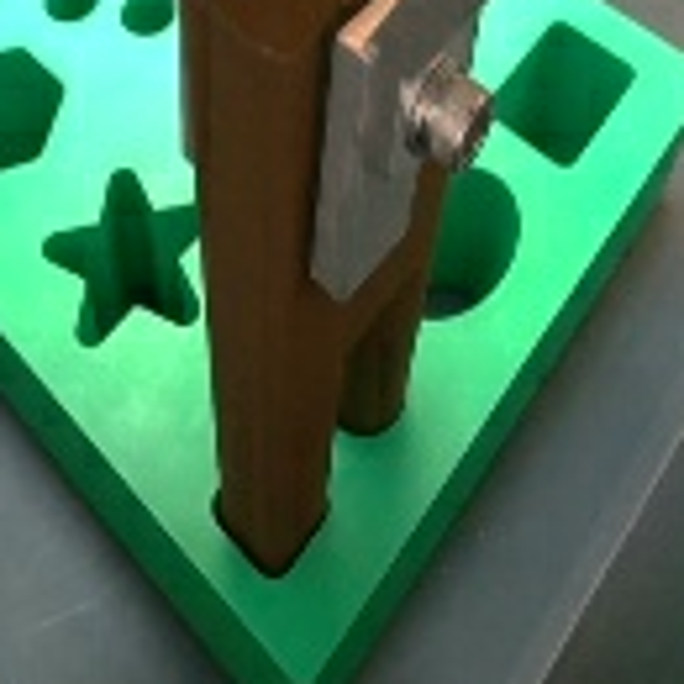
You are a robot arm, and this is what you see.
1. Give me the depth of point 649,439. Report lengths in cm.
31.0
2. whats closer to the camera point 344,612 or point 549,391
point 344,612
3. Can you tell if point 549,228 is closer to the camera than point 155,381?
no
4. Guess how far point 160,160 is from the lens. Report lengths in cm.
28.4
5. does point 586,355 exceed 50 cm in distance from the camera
no
